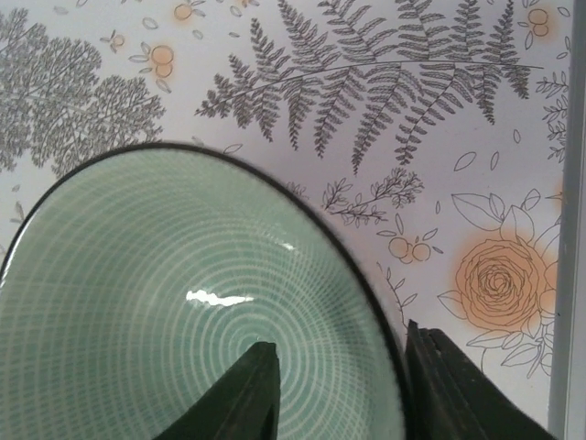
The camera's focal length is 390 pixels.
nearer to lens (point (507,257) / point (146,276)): Point (146,276)
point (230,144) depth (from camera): 19 centimetres
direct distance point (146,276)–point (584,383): 21 centimetres
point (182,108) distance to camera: 20 centimetres
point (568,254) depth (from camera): 18 centimetres
